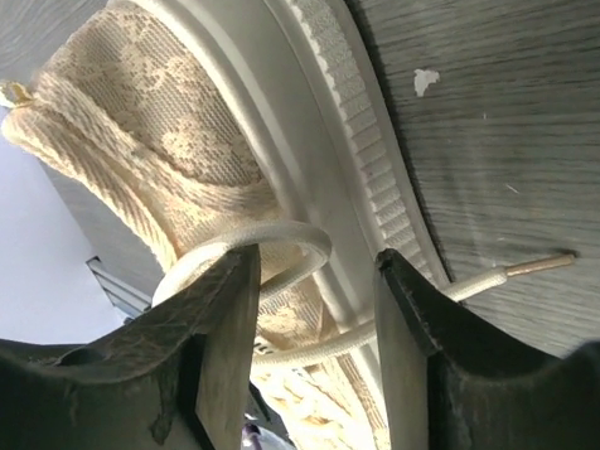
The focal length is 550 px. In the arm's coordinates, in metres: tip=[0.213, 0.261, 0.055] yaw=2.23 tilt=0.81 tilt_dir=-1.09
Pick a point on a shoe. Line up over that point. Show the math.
Shoe: at (201, 106)
Spot straight below the gripper: (317, 256)
Offset right in the image ≈ -0.031 m
Offset up in the image ≈ 0.039 m
Image right, in the arm's axes = (cos(yaw), sin(yaw)) = (cos(2.23), sin(2.23)) = (-0.612, 0.790)
Image up, in the arm's axes = (-sin(yaw), cos(yaw)) = (-0.790, -0.612)
Move = offset right × image right + offset up × image up = -0.031 × (-0.612, 0.790) + 0.039 × (-0.790, -0.612) = (-0.012, -0.048) m
Goal = tip + move = (0.213, 0.261) + (-0.012, -0.048) = (0.201, 0.213) m
Length of the move = √((-0.012)² + (-0.048)²) = 0.049 m
Lined up already (within 0.02 m)? 0.049 ≥ 0.02, so no
